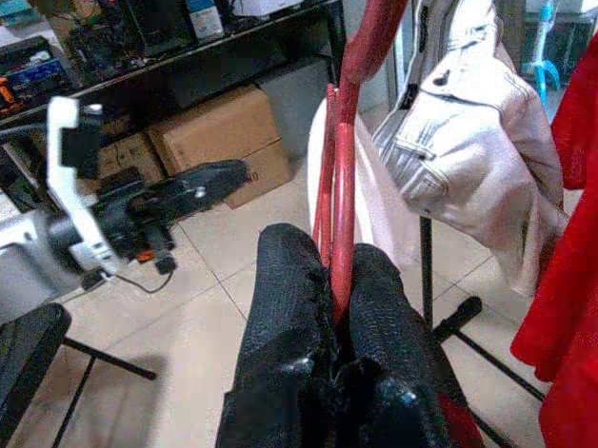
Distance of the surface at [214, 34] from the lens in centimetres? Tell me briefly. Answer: 144.4 centimetres.
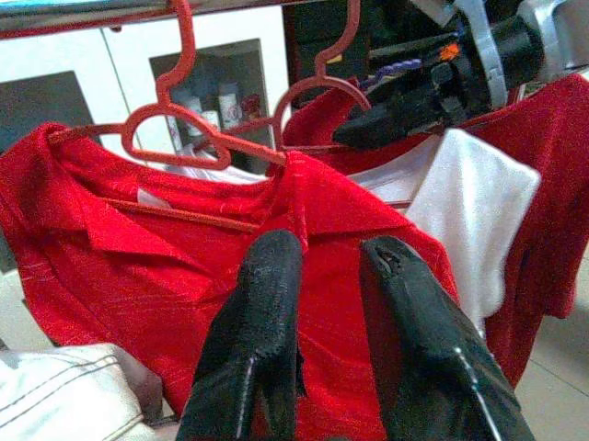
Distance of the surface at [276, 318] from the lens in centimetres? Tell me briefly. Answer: 6.5 centimetres.
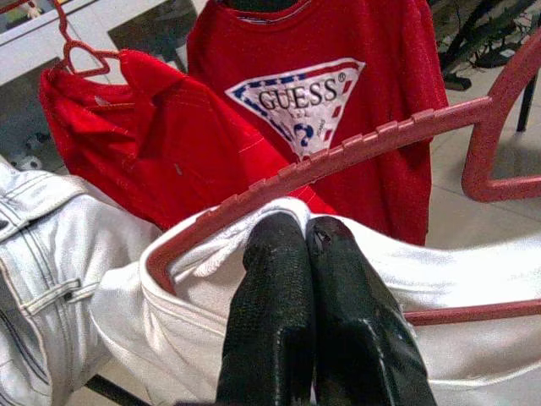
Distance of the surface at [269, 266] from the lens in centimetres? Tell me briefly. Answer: 6.8 centimetres.
